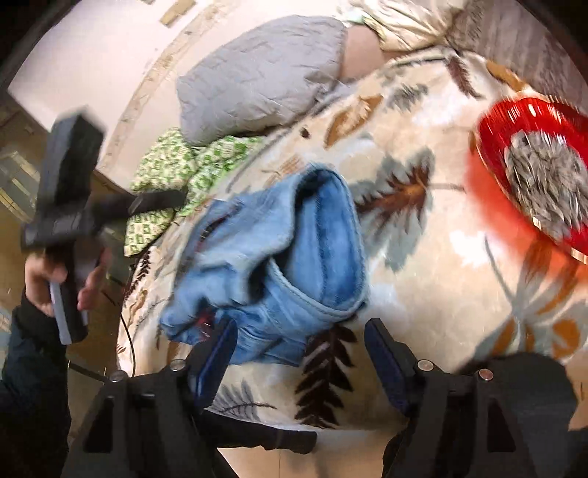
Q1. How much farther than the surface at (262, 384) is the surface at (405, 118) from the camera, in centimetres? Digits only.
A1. 5.4

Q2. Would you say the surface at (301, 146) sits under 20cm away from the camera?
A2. No.

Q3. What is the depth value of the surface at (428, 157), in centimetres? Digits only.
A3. 21.1

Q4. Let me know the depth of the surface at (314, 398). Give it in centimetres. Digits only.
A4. 17.4

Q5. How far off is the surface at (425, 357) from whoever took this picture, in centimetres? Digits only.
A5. 13.4

